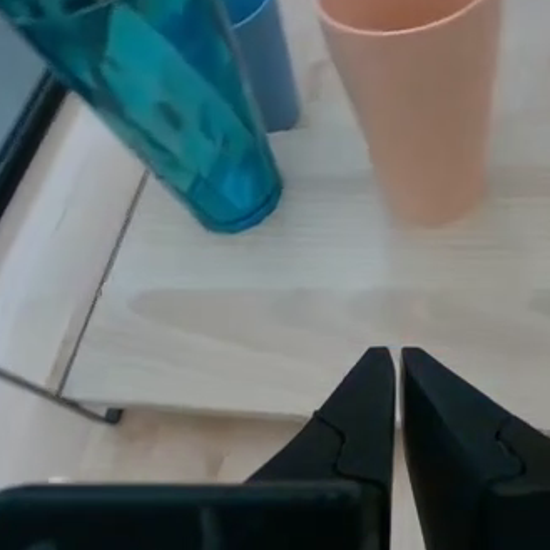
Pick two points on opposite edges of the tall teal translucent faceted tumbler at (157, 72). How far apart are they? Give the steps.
True span ~ 7.4 cm
Edge pixels: (107, 123), (222, 9)
Span in the image = sqrt((222 - 107)**2 + (123 - 9)**2) = 162 px
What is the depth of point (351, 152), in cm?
34.9
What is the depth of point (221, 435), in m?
0.317
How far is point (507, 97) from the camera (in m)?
0.405
